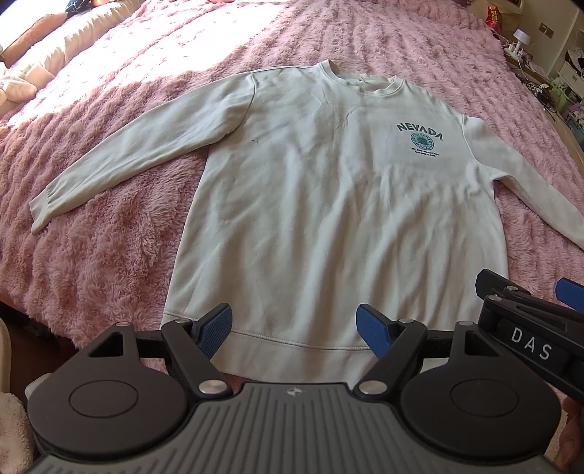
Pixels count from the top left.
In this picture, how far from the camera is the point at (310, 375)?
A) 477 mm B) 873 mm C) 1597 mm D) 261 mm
D
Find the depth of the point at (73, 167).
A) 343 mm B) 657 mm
A
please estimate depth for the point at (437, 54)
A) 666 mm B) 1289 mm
A
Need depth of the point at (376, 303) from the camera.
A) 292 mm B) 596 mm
A
